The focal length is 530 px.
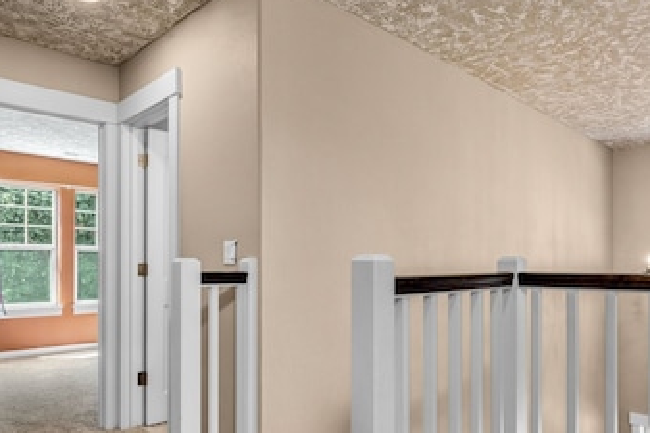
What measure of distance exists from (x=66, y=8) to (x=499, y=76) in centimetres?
256

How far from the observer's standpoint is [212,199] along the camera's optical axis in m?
2.68

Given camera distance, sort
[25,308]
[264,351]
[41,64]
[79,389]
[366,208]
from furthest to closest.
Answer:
[25,308]
[79,389]
[41,64]
[366,208]
[264,351]

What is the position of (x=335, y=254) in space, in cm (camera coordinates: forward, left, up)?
(259, -7, -20)

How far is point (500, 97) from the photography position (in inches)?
153

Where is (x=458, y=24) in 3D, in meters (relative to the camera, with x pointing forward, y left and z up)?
(2.89, -0.75, 1.04)

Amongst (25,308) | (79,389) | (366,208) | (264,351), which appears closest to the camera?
(264,351)

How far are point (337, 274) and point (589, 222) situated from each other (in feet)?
11.9

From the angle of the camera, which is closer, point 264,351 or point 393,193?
point 264,351

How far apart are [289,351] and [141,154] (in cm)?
185

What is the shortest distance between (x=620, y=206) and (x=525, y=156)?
2.15m

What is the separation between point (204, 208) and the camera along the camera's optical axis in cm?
274

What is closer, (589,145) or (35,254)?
(589,145)

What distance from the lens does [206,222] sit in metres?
2.73

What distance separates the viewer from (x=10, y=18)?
10.1 ft

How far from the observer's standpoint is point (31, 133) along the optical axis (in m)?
5.93

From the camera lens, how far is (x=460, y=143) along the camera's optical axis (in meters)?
3.47

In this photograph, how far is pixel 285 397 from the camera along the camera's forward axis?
91.7 inches

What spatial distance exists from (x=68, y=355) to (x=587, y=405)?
594 cm

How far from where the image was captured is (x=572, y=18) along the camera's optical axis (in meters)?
2.75

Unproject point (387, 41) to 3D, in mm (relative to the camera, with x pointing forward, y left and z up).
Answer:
(3006, -372, 966)

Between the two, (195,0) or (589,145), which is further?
(589,145)

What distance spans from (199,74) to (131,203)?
1076mm
